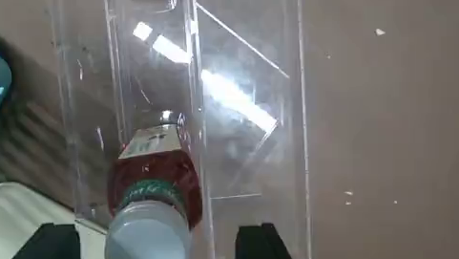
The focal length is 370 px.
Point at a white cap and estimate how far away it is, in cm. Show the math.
Position in the image: (148, 234)
Edge pixels: (106, 242), (188, 252)
Size in the image = √((188 - 106)² + (252 - 242)²) = 83 px
Real size ≈ 3.7 cm
Depth = focal length × real size / size in the image = 370 × 3.7 / 83 = 16.5 cm
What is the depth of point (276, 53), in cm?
43.3
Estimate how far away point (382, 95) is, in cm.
44.1
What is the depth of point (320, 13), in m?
0.428
